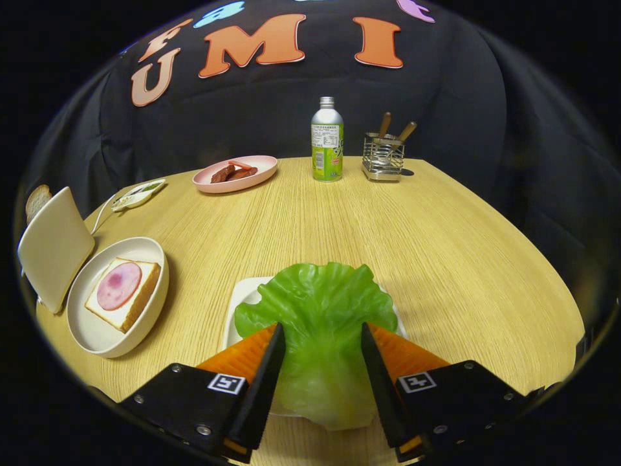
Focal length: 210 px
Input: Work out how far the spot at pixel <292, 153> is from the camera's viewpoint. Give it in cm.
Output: about 68.9 centimeters
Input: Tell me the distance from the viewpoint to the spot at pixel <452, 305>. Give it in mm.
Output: about 156 millimeters
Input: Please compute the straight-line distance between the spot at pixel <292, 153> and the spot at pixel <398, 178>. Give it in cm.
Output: about 41.2 centimeters
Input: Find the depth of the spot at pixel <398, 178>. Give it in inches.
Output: about 16.6 inches
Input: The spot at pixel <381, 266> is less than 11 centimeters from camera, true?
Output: nope
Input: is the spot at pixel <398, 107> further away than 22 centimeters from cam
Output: yep
